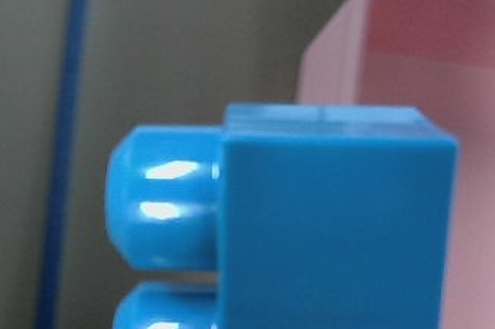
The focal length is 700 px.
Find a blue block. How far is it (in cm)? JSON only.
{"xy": [316, 206], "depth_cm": 11.3}
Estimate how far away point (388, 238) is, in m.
0.114
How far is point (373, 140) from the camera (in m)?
0.111
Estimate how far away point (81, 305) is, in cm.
35.6
